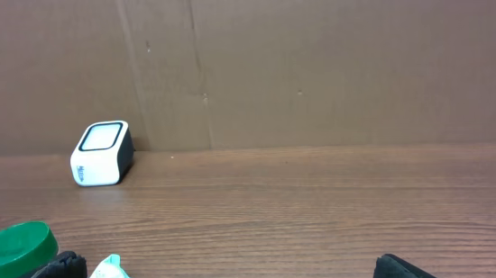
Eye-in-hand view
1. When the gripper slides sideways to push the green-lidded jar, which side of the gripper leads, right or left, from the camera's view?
left
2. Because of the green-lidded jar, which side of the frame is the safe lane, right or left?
right
